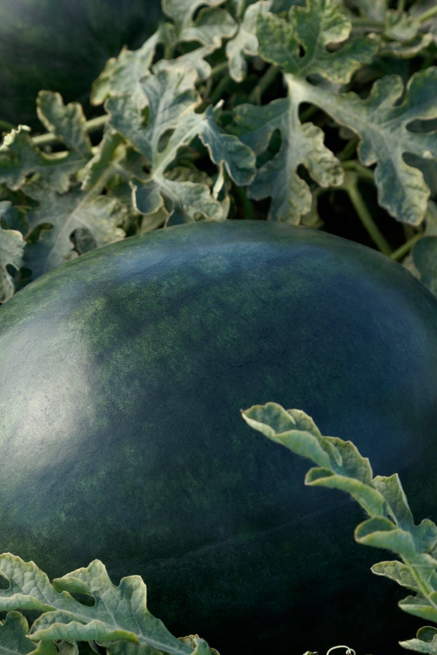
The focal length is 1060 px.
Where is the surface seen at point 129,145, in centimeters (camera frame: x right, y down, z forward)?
(-16, -33, 190)

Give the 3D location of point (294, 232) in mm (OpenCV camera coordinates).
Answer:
(116, -146, 1619)

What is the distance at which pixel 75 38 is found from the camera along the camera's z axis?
82.9 inches

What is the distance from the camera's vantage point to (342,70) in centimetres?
185

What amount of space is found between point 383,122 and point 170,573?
92 centimetres

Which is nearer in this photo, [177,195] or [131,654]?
[131,654]

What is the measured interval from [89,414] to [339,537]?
35cm

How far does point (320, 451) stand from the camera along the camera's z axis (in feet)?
3.41

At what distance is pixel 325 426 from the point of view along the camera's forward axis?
1.36 meters

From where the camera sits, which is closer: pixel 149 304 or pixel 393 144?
pixel 149 304

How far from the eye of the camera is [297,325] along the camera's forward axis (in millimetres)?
1423

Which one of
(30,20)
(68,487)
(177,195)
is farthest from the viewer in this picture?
(30,20)

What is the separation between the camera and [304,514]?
1.34 metres

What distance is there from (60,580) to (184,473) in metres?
0.21

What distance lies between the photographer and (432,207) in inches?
80.1

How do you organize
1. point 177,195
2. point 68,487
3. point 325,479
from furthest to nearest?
point 177,195 → point 68,487 → point 325,479

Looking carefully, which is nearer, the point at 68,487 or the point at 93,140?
the point at 68,487

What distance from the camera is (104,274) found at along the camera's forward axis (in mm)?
1519

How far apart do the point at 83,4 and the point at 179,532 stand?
47.2 inches

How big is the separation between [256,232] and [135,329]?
274 mm

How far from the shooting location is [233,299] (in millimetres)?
1443

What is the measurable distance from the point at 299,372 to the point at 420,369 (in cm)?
19

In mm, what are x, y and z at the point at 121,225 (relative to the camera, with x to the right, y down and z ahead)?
(-171, -179, 1848)
